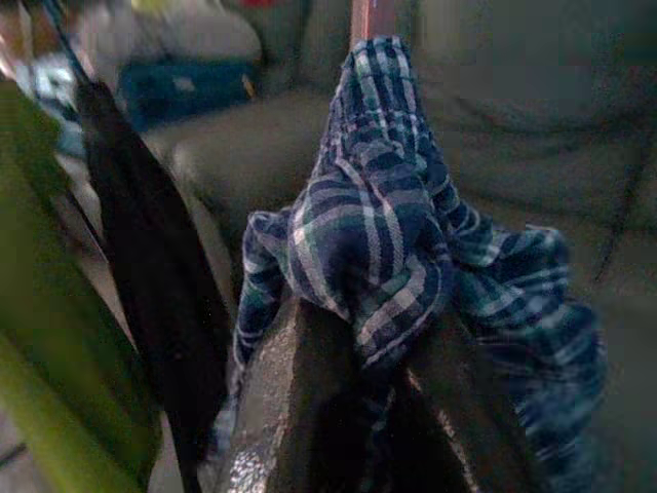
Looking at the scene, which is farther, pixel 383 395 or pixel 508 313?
pixel 508 313

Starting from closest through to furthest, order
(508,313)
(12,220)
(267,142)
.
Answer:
(508,313), (12,220), (267,142)

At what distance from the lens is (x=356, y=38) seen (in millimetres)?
107

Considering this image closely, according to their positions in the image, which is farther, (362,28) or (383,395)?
(362,28)

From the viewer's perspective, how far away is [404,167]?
2.94 inches

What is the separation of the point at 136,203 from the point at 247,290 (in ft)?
1.39

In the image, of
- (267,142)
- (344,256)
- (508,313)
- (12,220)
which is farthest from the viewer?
(267,142)

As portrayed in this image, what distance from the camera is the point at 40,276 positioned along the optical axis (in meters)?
0.45

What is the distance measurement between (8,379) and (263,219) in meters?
0.42

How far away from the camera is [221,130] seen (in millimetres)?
842

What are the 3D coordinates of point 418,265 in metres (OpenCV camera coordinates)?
(0.014, 0.003, 0.065)

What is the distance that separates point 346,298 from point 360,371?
0.01 meters

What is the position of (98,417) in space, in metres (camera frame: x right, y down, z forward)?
(-0.277, 0.204, 0.486)

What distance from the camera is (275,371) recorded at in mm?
60

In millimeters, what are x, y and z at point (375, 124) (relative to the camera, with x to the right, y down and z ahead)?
(10, -26, 91)

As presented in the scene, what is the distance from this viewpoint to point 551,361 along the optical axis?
0.305 feet

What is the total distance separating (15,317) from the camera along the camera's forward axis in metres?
0.40

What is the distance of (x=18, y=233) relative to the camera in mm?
442

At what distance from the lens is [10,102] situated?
525 millimetres

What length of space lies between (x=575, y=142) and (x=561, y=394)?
88.3 centimetres

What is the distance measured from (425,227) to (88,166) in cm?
45.0

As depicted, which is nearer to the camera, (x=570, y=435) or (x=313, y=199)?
(x=313, y=199)

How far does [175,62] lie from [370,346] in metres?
1.12
